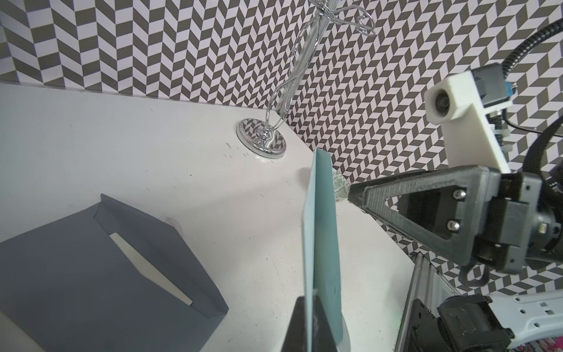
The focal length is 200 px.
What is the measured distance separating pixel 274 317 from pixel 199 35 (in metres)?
0.561

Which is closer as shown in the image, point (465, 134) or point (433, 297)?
point (465, 134)

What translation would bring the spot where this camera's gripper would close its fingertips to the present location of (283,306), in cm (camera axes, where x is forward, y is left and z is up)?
(21.6, 2.4, -12.3)

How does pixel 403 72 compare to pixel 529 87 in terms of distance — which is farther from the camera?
pixel 403 72

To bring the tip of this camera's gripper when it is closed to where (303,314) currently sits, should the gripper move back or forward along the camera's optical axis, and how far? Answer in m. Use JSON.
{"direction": "back", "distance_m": 0.018}

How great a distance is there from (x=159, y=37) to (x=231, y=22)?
167 millimetres

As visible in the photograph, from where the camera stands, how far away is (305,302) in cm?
7.7

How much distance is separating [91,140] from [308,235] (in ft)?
1.383

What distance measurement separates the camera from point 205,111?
0.536m

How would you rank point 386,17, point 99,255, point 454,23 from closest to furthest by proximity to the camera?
point 99,255
point 454,23
point 386,17

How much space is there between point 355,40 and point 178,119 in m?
0.565

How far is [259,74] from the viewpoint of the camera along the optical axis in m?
0.632

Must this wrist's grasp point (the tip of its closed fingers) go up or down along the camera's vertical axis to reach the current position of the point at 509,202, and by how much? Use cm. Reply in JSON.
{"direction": "up", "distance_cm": 4.3}

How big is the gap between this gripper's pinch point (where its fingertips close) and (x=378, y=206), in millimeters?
88

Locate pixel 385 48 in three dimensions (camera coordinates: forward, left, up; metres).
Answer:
(0.578, -0.254, 0.388)

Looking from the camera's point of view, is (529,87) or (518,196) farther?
(529,87)

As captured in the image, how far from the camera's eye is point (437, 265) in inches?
25.13

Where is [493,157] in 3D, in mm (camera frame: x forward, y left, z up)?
(144, -142, 22)

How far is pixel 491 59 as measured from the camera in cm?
46.0

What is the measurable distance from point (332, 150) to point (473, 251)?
2.066 feet

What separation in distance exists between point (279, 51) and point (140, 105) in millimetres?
421

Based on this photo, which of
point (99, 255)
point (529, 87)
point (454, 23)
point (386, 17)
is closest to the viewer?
point (99, 255)

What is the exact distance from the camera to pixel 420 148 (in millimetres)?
582

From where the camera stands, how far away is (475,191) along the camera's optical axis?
0.133 metres

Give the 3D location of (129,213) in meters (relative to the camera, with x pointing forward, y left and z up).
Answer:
(0.258, 0.223, -0.030)

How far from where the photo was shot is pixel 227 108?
1.960 feet

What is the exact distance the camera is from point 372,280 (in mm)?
451
